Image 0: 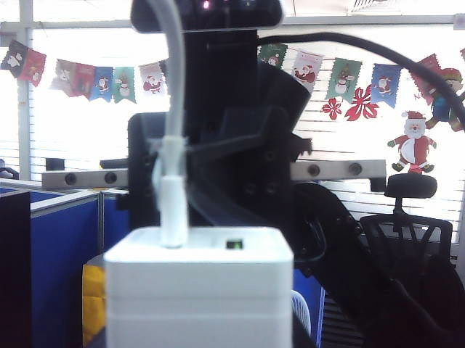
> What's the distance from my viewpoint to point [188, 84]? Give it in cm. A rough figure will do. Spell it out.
twenty centimetres
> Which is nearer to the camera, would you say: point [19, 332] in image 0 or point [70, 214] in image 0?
point [19, 332] in image 0
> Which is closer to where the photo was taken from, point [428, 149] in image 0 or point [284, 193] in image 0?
point [284, 193] in image 0
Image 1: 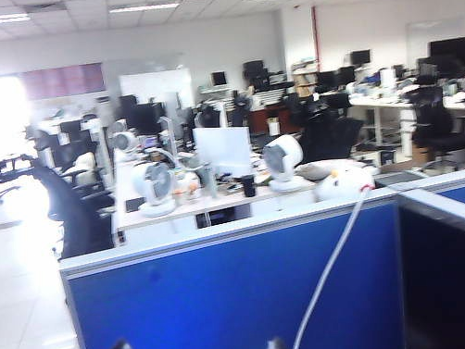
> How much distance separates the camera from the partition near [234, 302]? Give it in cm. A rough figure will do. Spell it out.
seventy-three centimetres
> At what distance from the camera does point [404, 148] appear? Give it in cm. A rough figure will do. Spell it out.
four hundred eighty-eight centimetres
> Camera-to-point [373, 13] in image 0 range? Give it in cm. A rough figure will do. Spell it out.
seventy centimetres
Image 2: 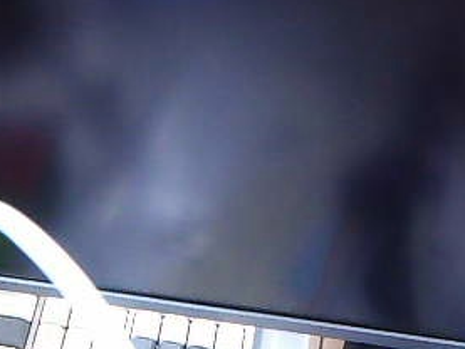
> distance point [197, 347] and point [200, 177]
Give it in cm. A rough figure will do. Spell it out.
twenty-four centimetres
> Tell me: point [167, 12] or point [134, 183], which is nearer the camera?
point [167, 12]
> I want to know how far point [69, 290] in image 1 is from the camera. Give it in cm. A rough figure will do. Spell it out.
sixty-five centimetres
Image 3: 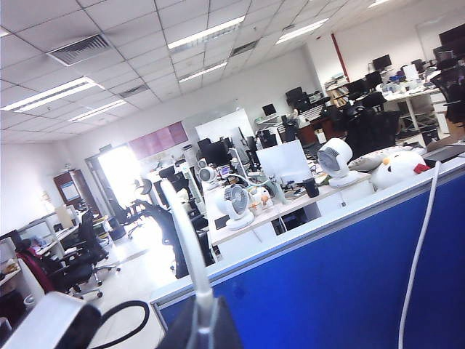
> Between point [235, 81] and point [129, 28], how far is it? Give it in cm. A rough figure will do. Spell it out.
three hundred forty-seven centimetres
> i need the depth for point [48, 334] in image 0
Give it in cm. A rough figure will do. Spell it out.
seventy-six centimetres
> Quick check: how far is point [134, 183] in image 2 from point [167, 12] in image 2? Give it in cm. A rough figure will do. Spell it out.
nine centimetres
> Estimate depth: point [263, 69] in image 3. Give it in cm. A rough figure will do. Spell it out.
six hundred ninety-three centimetres
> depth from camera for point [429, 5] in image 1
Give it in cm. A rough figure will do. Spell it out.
five hundred ninety-three centimetres
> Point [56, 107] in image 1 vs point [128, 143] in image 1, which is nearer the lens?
point [128, 143] in image 1
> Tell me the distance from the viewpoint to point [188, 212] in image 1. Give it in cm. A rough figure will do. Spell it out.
two hundred twenty-eight centimetres
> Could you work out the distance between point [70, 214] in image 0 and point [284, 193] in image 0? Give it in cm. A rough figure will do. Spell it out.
seventy-eight centimetres
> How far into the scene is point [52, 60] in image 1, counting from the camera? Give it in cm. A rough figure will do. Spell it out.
five hundred eighty-five centimetres
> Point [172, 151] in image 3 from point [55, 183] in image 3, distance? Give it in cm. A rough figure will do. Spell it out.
two hundred twenty-three centimetres
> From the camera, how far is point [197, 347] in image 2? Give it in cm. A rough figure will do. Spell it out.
fifty-one centimetres
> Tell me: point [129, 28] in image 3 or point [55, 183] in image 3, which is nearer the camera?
point [129, 28] in image 3
